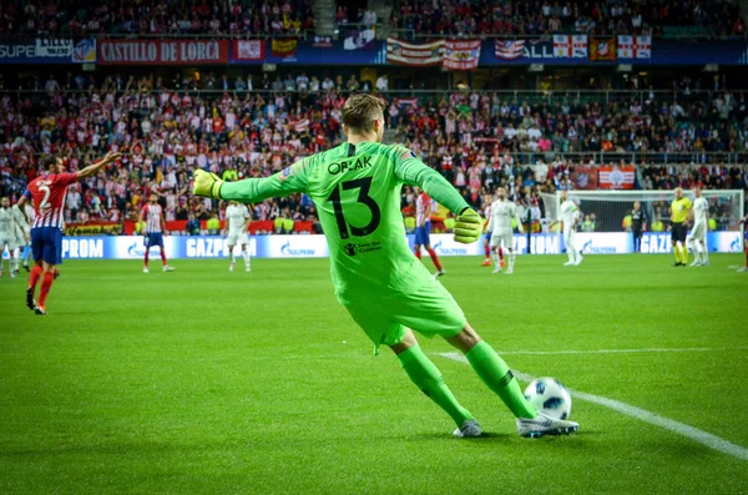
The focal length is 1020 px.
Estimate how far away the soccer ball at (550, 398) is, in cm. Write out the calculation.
Opposite edges: (525, 397), (571, 397)
Real size: about 30.6 cm
Size in pixels = 571 - 525 = 46 px
Distance = focal length * real size / size in pixels = 1020 * 30.6 / 46 = 678.5 cm
